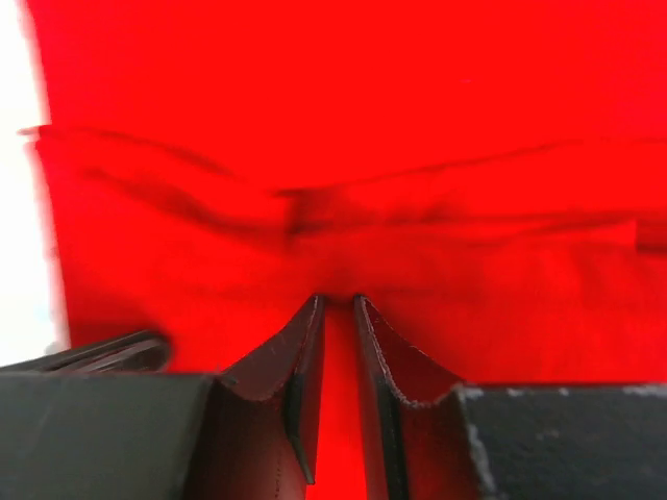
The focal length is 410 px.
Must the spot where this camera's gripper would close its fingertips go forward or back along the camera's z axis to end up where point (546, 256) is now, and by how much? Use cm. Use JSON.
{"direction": "back", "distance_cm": 2.1}

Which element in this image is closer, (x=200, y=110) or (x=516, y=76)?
(x=516, y=76)

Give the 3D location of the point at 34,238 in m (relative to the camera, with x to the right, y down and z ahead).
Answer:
(-0.161, -0.010, 0.212)

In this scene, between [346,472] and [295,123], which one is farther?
[346,472]

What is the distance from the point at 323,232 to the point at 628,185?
9.5 cm

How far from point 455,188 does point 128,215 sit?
5.20 inches

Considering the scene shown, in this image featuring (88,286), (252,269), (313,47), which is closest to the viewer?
(313,47)

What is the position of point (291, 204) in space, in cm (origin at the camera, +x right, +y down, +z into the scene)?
(-1.8, -1.9, 14.8)

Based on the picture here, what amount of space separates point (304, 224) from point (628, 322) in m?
0.11

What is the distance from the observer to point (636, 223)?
11.8 cm

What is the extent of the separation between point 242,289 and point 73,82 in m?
0.11

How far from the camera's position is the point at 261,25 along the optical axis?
13.6 cm

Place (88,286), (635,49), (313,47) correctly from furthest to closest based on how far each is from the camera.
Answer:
(88,286), (313,47), (635,49)

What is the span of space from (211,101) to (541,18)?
0.11 metres

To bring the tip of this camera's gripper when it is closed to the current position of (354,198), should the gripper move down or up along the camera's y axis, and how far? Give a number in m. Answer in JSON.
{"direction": "up", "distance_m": 0.038}

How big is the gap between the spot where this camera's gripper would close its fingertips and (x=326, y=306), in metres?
0.006

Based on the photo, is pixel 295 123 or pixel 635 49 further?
pixel 295 123

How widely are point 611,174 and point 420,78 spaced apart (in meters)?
0.06

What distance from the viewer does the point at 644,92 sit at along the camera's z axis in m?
0.11

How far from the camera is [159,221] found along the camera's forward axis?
0.17m

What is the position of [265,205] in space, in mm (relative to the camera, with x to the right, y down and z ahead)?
(-28, -19, 151)

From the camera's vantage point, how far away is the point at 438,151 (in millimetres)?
129

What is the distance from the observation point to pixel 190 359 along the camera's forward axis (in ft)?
0.59

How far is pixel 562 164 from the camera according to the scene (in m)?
0.12

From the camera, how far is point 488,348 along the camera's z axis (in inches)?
5.54

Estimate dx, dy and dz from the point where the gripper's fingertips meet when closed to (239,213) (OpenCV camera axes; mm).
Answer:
(-38, -34, 6)

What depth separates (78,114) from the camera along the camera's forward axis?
0.17m
